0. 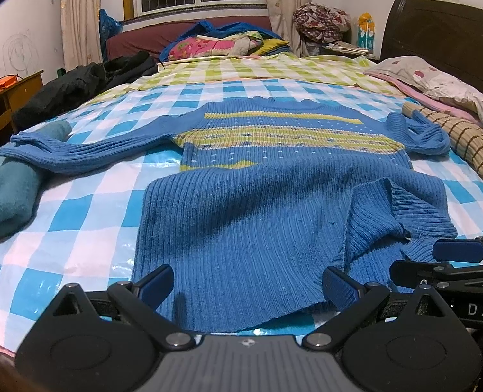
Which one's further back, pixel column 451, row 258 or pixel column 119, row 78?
pixel column 119, row 78

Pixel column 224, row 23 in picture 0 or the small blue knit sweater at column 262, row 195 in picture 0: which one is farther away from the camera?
pixel column 224, row 23 in picture 0

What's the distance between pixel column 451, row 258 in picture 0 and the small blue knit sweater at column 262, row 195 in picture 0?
18.5 cm

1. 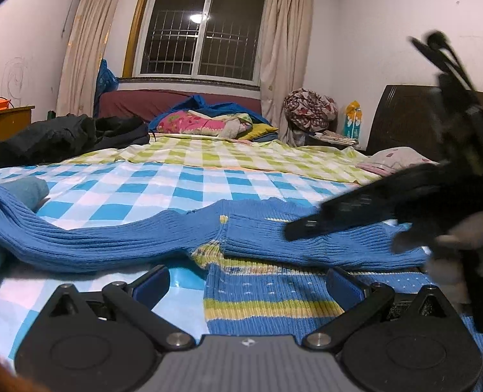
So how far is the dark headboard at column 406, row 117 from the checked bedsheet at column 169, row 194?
153.8 cm

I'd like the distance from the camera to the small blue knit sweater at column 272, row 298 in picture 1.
20.6 cm

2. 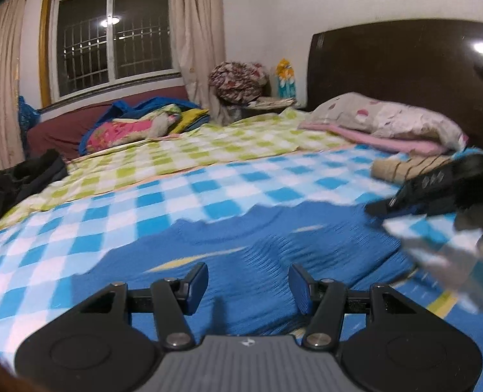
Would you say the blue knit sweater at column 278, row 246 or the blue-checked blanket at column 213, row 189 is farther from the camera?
the blue-checked blanket

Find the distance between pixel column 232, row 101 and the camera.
194.3 cm

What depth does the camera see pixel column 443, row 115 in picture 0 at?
43.8 cm

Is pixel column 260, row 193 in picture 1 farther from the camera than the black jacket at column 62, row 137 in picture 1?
no

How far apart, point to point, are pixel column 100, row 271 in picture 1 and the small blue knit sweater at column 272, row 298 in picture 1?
16.9 cm

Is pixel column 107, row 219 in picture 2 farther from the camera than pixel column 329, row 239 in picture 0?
yes

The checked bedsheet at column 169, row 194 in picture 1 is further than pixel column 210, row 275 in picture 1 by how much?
20.4 cm

